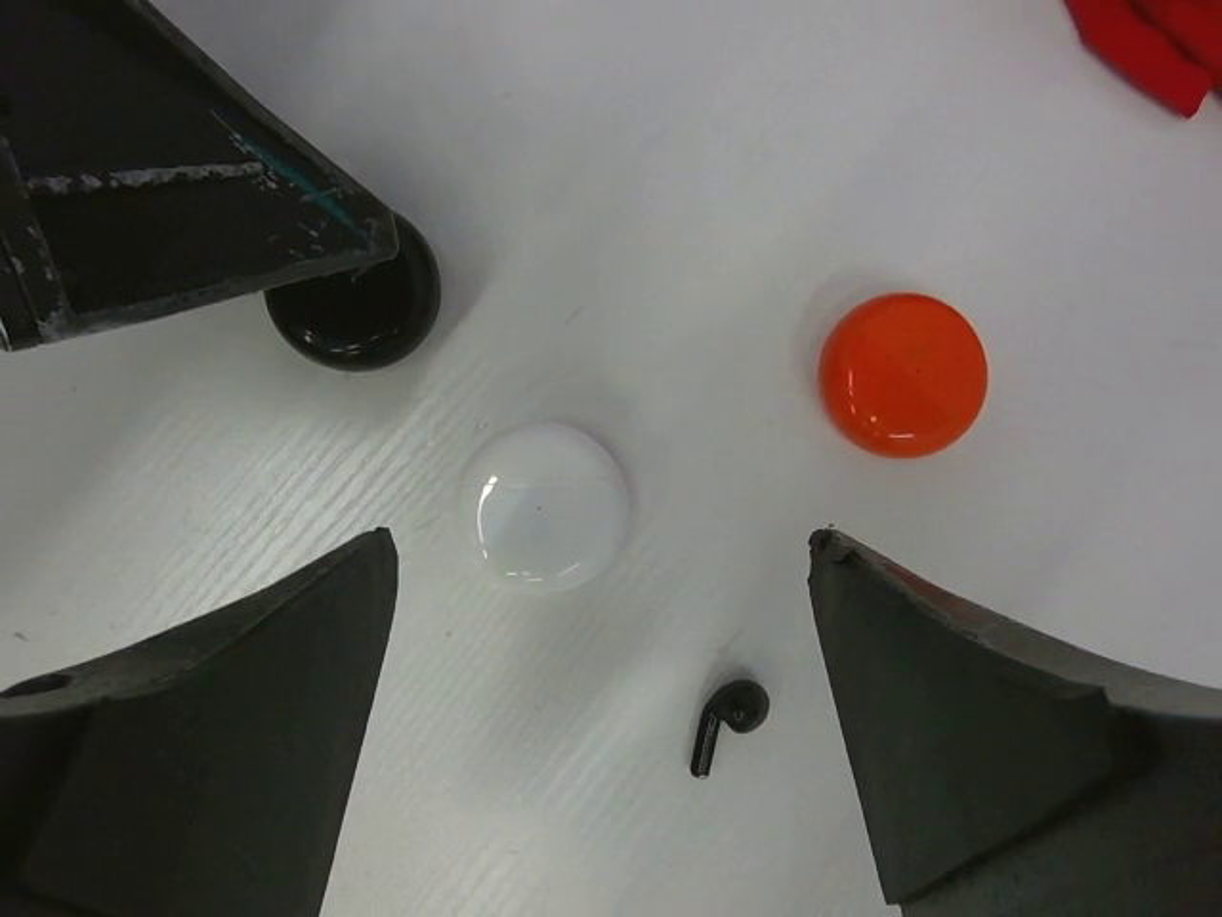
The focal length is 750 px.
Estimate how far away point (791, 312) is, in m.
0.23
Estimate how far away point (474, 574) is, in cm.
22.3
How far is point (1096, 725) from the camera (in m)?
0.06
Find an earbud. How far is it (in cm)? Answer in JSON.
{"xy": [736, 705], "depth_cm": 21.8}
